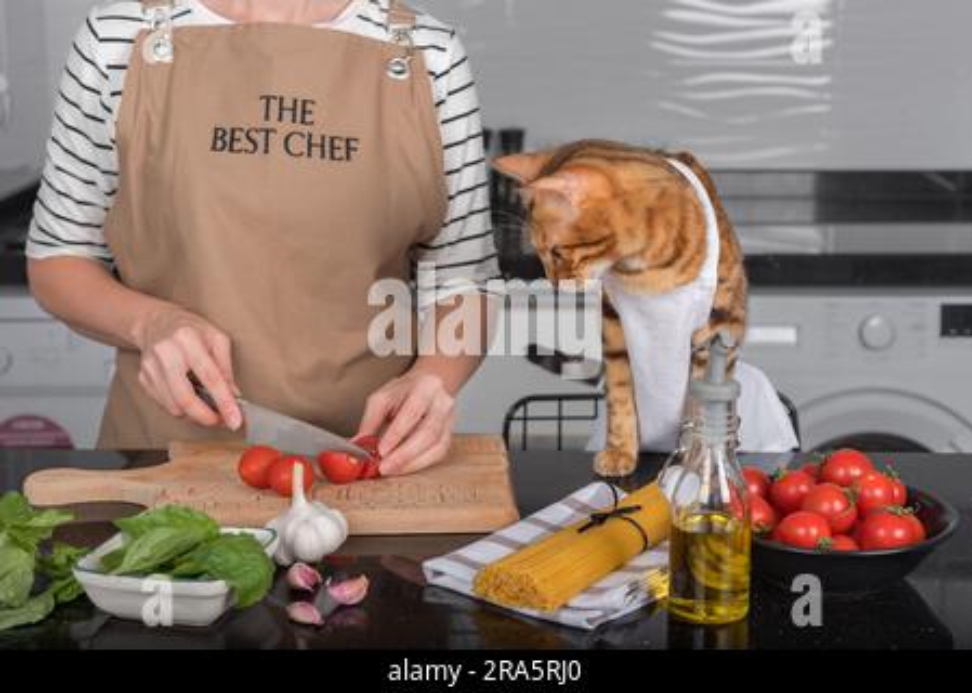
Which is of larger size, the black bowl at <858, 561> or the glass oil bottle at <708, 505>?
glass oil bottle
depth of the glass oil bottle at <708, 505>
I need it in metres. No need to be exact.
1.7
